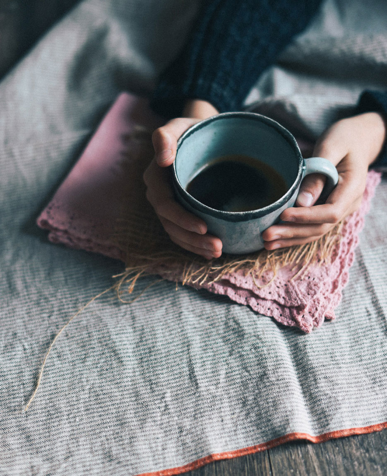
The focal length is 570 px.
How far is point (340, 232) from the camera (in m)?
0.471
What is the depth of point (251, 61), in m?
0.549
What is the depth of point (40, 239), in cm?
50.1
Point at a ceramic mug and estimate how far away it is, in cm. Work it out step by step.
Position in the image: (253, 146)
Edge pixels: (173, 165), (336, 182)
Size in pixels = √((336 - 173)² + (182 - 165)²) = 164 px
Actual size ≈ 12.3 cm
Distance = focal length × actual size / size in pixels = 570 × 12.3 / 164 = 42.8 cm
